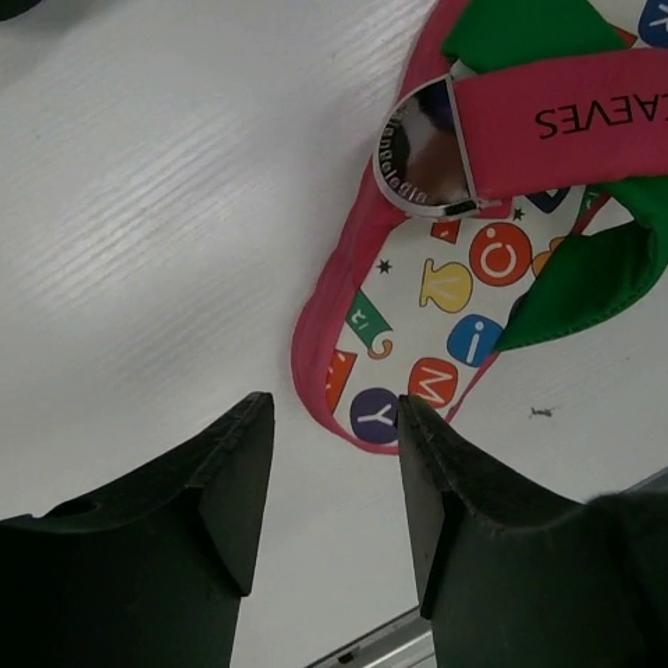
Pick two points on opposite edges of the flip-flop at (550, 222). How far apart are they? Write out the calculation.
Physical span ~ 10.7 cm
Endpoints: (377, 149), (663, 270)
Apparent span = sqrt((663 - 377)**2 + (270 - 149)**2) = 311 px
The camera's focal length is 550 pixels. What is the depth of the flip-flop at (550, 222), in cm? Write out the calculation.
Depth = focal length * physical span / apparent span = 550 * 10.7 / 311 = 18.9 cm
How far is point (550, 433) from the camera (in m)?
0.290
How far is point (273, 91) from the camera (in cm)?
22.9
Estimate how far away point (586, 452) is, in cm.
29.6
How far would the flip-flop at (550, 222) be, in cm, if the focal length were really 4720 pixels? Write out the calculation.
Depth = focal length * physical span / apparent span = 4720 * 10.7 / 311 = 162.4 cm
